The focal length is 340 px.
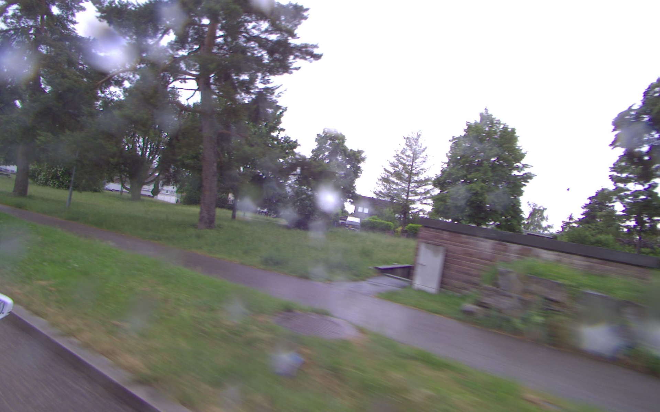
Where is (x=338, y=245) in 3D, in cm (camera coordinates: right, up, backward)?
(31, -128, -1467)

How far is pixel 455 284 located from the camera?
8.13 meters

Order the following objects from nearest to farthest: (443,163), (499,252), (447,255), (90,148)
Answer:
(499,252) → (447,255) → (90,148) → (443,163)

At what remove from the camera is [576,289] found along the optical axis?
17.8ft

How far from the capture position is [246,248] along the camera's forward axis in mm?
10471

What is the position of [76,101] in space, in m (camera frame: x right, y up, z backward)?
(-9.61, 4.15, -12.81)

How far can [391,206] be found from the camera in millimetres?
47818

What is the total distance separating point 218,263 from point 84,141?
21.5ft

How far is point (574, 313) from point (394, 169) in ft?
155

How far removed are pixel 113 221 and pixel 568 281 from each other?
1430 cm

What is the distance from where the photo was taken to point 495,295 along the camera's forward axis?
5.69 m

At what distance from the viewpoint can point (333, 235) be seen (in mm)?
22217

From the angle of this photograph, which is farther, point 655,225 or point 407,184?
point 407,184

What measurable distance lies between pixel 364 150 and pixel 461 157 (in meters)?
9.86

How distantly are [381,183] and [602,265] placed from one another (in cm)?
4057

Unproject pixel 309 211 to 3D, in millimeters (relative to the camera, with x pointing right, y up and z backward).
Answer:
(-1599, 259, -24225)

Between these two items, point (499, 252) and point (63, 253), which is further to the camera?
point (499, 252)

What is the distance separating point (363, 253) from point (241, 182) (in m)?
7.20

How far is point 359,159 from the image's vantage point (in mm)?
30453

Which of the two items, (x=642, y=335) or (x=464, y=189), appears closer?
(x=642, y=335)

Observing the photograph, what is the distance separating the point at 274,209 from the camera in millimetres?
48743

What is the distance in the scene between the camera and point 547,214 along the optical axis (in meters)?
58.8

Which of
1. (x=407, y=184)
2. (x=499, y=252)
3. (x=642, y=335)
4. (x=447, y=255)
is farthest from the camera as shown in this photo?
(x=407, y=184)
